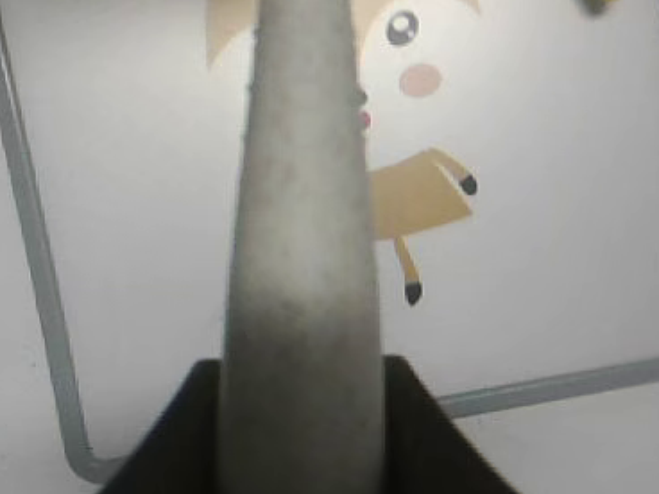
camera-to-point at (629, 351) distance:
0.282 meters.
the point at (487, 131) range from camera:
0.277 meters.
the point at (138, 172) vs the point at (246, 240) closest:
The point at (246, 240).
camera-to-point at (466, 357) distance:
0.282 meters.
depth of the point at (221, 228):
0.279 meters.
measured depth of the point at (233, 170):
0.278 meters.
